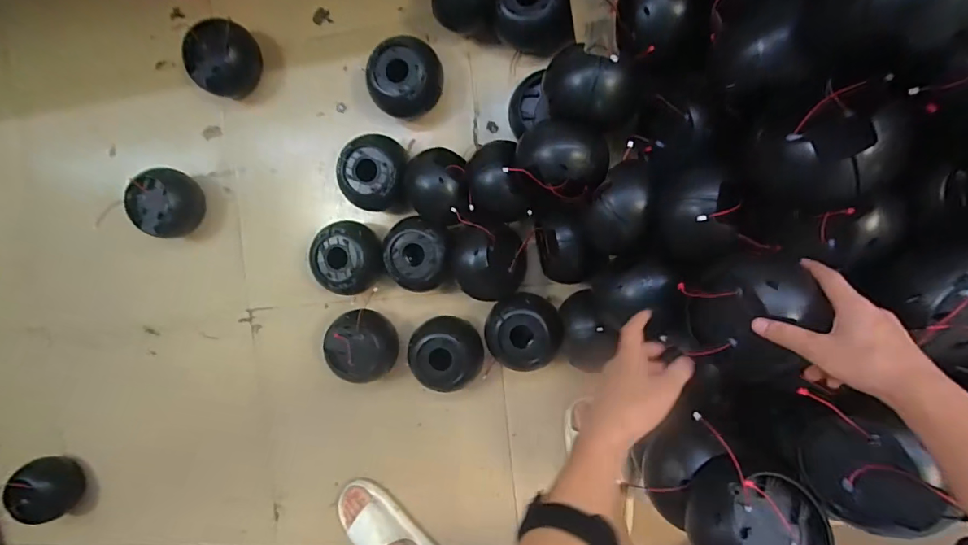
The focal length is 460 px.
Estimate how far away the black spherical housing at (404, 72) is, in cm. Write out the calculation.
Edge pixels: (405, 35), (405, 119)
Actual size ≈ 14.6 cm
Size in the image = 119 - 35 = 84 px
Distance from the camera = focal length × actual size / size in the image = 460 × 14.6 / 84 = 80.0 cm
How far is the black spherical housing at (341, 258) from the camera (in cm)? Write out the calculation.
Edge pixels: (345, 220), (345, 295)
Actual size ≈ 13.7 cm
Size in the image = 295 - 220 = 75 px
Distance from the camera = focal length × actual size / size in the image = 460 × 13.7 / 75 = 84.0 cm
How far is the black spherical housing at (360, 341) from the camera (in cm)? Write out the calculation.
Edge pixels: (322, 345), (399, 345)
Actual size ≈ 14.0 cm
Size in the image = 399 - 322 = 77 px
Distance from the camera = focal length × actual size / size in the image = 460 × 14.0 / 77 = 83.6 cm
